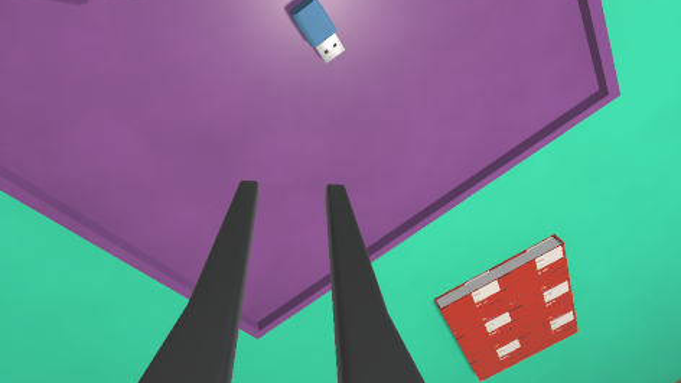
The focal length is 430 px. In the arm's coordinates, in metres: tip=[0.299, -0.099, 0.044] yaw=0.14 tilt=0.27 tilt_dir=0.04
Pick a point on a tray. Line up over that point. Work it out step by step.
Tray: at (208, 67)
Going straight down, the gripper lands at: (234, 42)
Gap right in the picture ≈ -0.014 m
Gap up in the picture ≈ -0.012 m
Picture right, in the arm's axes = (cos(yaw), sin(yaw)) = (cos(0.14), sin(0.14)) = (0.990, 0.140)
Picture up, in the arm's axes = (-sin(yaw), cos(yaw)) = (-0.140, 0.990)
Move = gap right × picture right + gap up × picture up = -0.014 × (0.990, 0.140) + (-0.012) × (-0.140, 0.990) = (-0.012, -0.014) m
New position = tip + move = (0.299, -0.099) + (-0.012, -0.014) = (0.287, -0.113) m
Distance to move = √((-0.012)² + (-0.014)²) = 0.018 m
Lined up before the move (within 0.02 m)? 0.018 < 0.02, so yes
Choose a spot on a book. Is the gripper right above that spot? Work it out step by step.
Book: at (512, 308)
Going straight down, the gripper lands at: (234, 42)
Gap right in the picture ≈ 0.246 m
Gap up in the picture ≈ -0.264 m
Picture right, in the arm's axes = (cos(yaw), sin(yaw)) = (cos(0.14), sin(0.14)) = (0.990, 0.140)
Picture up, in the arm's axes = (-sin(yaw), cos(yaw)) = (-0.140, 0.990)
Move = gap right × picture right + gap up × picture up = 0.246 × (0.990, 0.140) + (-0.264) × (-0.140, 0.990) = (0.281, -0.227) m
New position = tip + move = (0.299, -0.099) + (0.281, -0.227) = (0.580, -0.326) m
Distance to move = √(0.281² + (-0.227)²) = 0.361 m
Lined up (within 0.02 m)? 0.361 ≥ 0.02, so no
